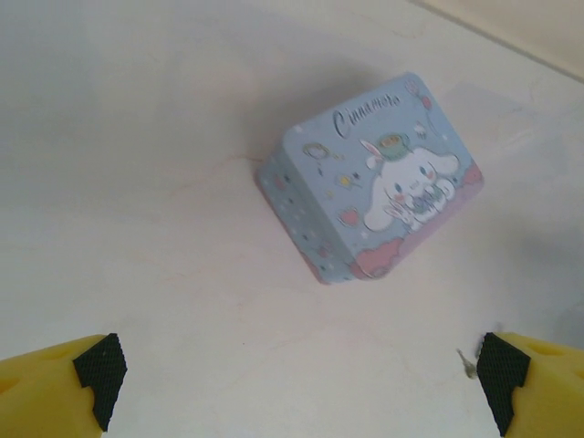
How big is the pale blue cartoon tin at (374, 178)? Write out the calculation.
True span ≈ 18.2 cm
Opposite edges: (288, 232), (452, 130)
Span in pixels = √((452 − 288)² + (232 − 130)²) = 193 px
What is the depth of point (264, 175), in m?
0.304
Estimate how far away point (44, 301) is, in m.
0.239
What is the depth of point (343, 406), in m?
0.300
